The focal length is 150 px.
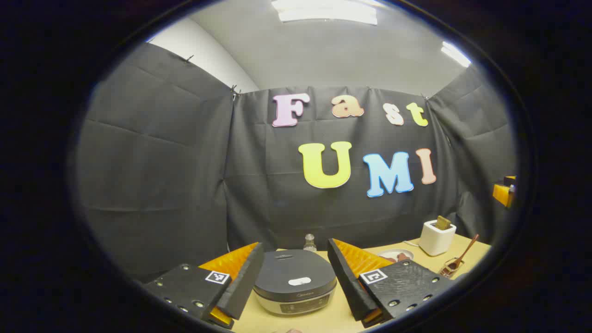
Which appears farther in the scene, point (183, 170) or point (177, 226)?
point (183, 170)

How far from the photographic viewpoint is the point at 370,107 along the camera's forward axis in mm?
969

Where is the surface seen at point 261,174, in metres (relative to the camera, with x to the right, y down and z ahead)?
(-0.235, 0.060, 0.996)

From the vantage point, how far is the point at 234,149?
1055mm

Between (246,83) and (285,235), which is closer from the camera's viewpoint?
(285,235)

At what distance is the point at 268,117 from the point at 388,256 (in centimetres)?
135.8

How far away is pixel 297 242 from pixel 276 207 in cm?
30.8

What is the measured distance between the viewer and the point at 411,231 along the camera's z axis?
0.681 m

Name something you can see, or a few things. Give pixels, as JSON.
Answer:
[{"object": "small glass bottle", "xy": [309, 242]}, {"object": "table", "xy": [333, 317]}, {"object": "rice cooker", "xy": [294, 286]}]

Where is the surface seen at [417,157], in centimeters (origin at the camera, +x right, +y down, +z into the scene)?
(88.8, -7.4, 80.4)

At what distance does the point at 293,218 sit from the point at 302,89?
3.902 feet

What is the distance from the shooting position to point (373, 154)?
892mm

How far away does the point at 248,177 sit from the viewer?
3.249 feet

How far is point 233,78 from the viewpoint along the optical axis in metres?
1.965

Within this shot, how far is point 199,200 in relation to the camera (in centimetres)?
73.3

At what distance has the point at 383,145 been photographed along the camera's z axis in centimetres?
89.1

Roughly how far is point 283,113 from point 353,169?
2.357ft

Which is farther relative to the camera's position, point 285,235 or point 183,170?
point 285,235
